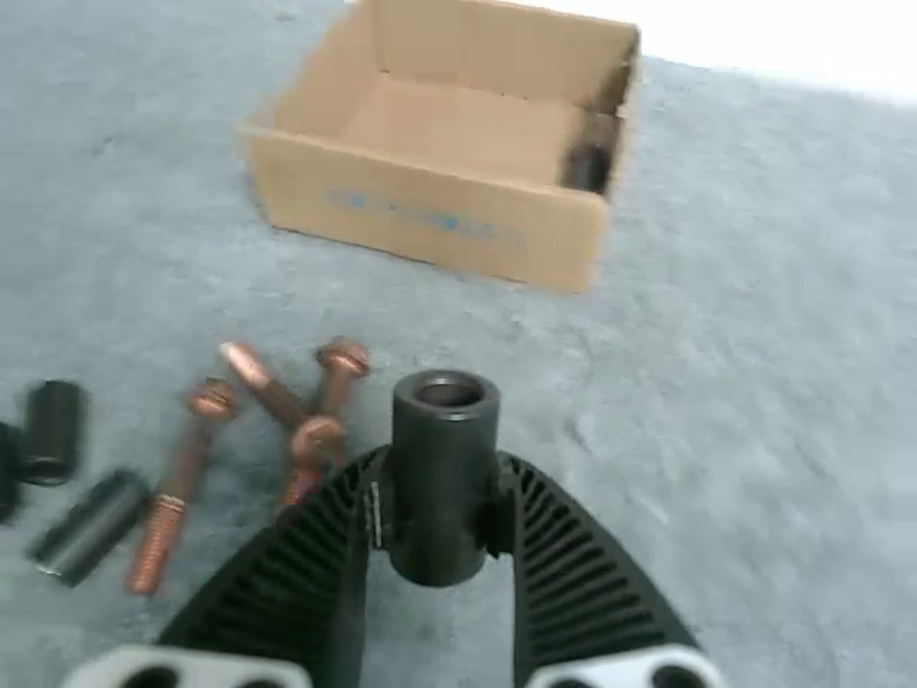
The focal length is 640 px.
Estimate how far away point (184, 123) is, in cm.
36.3
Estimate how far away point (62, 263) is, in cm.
29.1
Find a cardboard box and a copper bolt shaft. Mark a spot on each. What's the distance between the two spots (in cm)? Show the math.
Cardboard box: at (419, 142), depth ≈ 35.7 cm
Copper bolt shaft: at (211, 402), depth ≈ 23.2 cm
Gap in the image plane ≈ 14.6 cm
Depth gap = 35.7 − 23.2 = 12.5 cm
Distance = √(gap in the image plane² + depth gap²) = √(14.6² + 12.5²) = 19.2 cm
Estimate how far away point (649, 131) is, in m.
0.371
